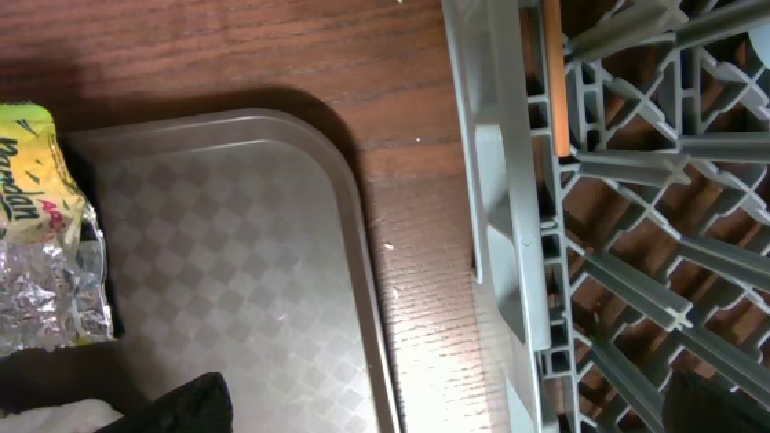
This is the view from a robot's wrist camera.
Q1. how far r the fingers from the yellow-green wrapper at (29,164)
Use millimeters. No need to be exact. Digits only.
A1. 224

